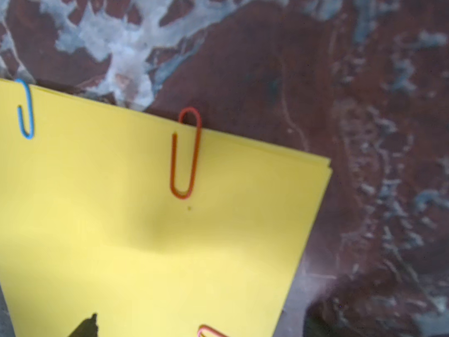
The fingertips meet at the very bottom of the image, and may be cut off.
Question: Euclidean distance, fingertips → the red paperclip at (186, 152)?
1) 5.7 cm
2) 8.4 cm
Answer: 1) 5.7 cm

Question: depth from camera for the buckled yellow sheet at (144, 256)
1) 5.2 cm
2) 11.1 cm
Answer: 2) 11.1 cm

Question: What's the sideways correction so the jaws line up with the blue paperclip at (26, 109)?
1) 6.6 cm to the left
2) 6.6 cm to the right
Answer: 1) 6.6 cm to the left

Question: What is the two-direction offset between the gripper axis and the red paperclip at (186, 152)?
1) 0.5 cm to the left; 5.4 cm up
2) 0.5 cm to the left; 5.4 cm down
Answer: 1) 0.5 cm to the left; 5.4 cm up

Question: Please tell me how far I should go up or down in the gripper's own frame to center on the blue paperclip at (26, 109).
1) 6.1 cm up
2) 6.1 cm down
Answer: 1) 6.1 cm up

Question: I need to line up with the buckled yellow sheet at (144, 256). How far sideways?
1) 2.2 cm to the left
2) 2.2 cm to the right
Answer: 1) 2.2 cm to the left

